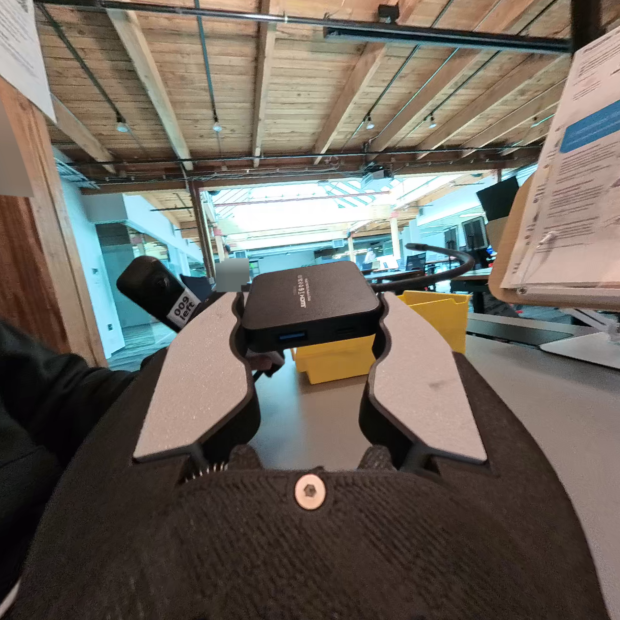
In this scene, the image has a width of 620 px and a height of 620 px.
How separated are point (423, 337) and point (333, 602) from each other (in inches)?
3.00

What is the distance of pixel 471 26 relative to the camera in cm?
300.3

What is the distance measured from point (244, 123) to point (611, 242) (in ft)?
16.311

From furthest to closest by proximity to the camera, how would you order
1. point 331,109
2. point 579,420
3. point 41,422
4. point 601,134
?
point 331,109, point 601,134, point 41,422, point 579,420

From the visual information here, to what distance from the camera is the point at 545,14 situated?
2977 millimetres

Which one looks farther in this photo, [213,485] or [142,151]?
[142,151]

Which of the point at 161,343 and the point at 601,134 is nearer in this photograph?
the point at 601,134

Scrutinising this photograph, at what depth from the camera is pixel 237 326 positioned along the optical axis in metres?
0.100

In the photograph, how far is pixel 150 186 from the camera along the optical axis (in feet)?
15.610

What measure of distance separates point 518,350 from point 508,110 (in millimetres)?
6812

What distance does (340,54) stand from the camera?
312.2 centimetres

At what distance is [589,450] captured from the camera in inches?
8.21

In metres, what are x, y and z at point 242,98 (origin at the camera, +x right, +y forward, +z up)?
(-0.941, 3.595, 2.911)

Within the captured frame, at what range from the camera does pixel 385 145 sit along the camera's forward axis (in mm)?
4976

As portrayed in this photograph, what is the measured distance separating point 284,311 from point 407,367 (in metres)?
0.058

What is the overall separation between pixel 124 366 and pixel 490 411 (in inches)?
192.07

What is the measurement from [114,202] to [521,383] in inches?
240.91

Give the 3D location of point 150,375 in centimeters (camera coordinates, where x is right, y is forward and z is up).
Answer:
(-4.9, 7.9, -2.0)

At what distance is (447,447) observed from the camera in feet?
0.202

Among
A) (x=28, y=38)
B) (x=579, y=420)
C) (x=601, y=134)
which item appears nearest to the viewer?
(x=579, y=420)

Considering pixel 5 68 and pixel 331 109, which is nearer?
pixel 5 68

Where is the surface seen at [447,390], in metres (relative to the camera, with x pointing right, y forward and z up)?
(0.039, 0.075, -0.023)

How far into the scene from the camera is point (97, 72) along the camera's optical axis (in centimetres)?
286.0
